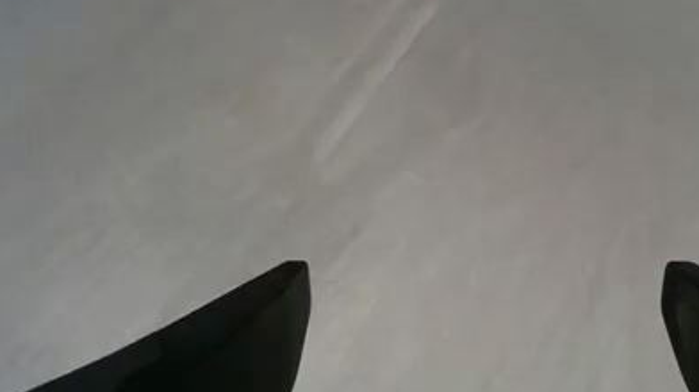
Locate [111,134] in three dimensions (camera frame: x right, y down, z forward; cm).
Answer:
(-8.9, -2.4, 23.3)

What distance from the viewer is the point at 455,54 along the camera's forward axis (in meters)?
0.271

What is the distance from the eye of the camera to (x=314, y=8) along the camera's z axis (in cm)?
27.8

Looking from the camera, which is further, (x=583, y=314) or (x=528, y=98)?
(x=528, y=98)

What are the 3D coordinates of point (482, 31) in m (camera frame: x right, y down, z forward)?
(0.067, -0.082, 0.280)

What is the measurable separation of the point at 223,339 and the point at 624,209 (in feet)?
0.676

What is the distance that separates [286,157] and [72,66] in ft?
0.314

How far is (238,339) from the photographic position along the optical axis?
0.079m

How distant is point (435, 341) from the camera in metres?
0.199

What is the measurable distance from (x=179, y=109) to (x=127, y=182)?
0.037 meters

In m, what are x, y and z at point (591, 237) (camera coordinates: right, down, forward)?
(0.098, 0.017, 0.224)

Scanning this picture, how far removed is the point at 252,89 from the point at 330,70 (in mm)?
35

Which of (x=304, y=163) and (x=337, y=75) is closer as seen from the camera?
(x=304, y=163)

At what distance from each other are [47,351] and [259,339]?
5.29 inches

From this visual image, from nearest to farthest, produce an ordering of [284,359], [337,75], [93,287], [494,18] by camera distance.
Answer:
1. [284,359]
2. [93,287]
3. [337,75]
4. [494,18]

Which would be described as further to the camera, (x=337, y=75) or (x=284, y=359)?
(x=337, y=75)

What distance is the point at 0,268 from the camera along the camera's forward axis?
0.203 metres

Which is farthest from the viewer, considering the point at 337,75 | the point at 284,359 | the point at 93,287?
the point at 337,75

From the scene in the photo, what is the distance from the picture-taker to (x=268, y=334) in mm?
89

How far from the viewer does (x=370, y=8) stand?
282 mm

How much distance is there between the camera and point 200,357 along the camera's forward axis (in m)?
0.071

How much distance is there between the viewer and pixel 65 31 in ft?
0.845

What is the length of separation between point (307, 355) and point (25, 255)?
99 millimetres
